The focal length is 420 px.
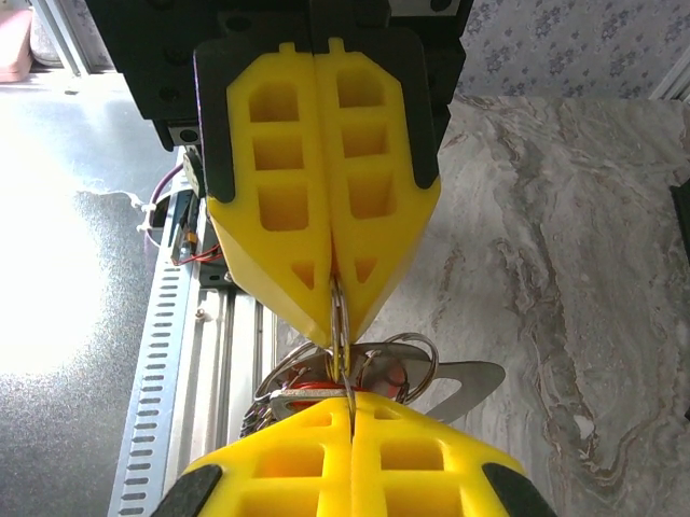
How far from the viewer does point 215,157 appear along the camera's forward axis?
0.287ft

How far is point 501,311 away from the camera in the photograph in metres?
0.462

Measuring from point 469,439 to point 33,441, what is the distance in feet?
1.382

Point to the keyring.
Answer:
[340,312]

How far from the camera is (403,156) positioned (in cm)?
9.3

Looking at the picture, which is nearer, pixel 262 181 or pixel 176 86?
pixel 262 181

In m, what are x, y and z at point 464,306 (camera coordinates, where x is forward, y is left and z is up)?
(0.462, -0.129, -0.052)

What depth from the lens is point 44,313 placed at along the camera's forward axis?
42.0cm

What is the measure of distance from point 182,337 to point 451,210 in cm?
35.2

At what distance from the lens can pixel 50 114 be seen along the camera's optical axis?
1.911 ft

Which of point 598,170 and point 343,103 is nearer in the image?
point 343,103

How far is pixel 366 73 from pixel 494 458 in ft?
0.267

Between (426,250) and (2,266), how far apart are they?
46.6cm

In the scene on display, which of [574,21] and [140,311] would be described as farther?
[574,21]

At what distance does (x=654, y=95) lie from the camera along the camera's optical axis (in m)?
0.794

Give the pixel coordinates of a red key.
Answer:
(320, 383)

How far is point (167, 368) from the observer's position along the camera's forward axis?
0.399m

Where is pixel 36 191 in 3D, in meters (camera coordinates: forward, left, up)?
(0.505, 0.376, 0.082)

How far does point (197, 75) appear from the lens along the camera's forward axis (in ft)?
0.298
